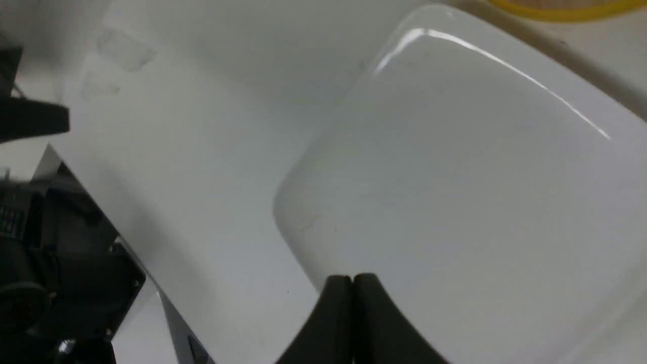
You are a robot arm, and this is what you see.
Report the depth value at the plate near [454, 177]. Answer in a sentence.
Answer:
Its depth is about 346 millimetres.
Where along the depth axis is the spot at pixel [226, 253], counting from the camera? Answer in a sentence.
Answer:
The camera is 472 millimetres from the spot at pixel [226, 253].
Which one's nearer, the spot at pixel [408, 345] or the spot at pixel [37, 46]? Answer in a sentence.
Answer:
I'd say the spot at pixel [408, 345].
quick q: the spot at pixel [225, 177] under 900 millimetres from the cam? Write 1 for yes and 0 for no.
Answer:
1
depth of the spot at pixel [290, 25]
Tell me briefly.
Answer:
Approximately 486 millimetres.
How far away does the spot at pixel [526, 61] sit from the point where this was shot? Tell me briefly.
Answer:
Somewhere near 324 millimetres.
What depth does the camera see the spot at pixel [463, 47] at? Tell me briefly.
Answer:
Around 360 millimetres.
